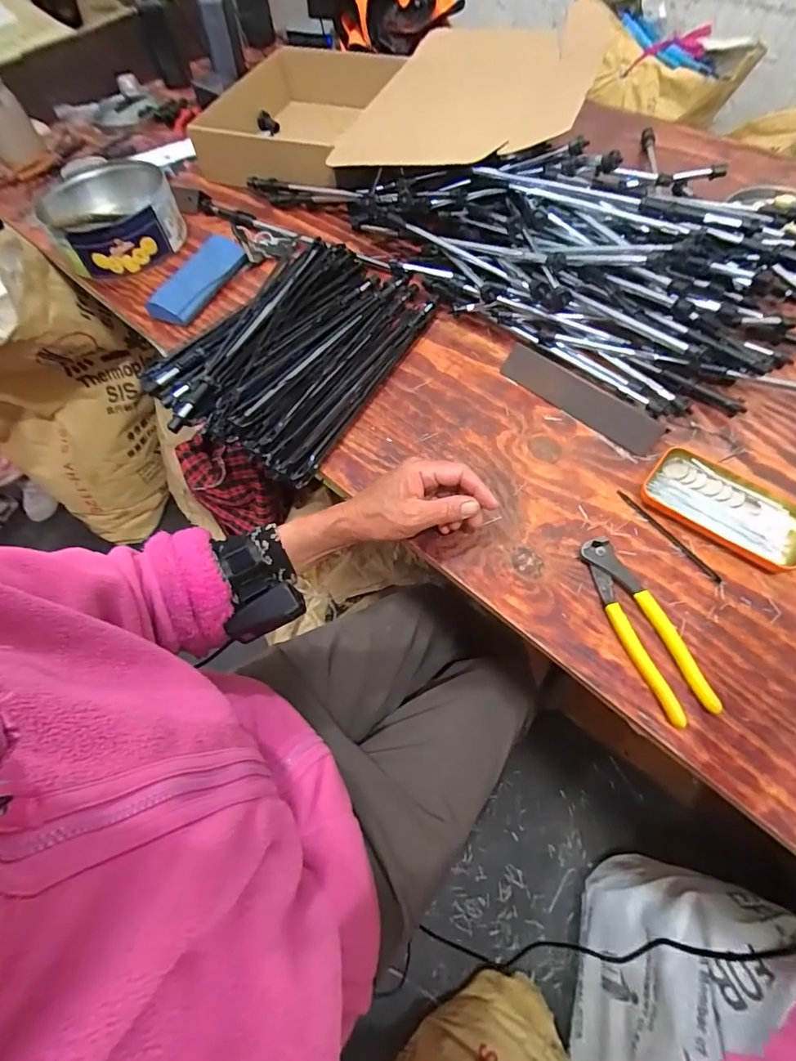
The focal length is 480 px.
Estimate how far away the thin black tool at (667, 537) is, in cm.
45.8
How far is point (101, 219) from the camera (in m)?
0.708
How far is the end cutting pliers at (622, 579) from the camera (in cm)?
41.2
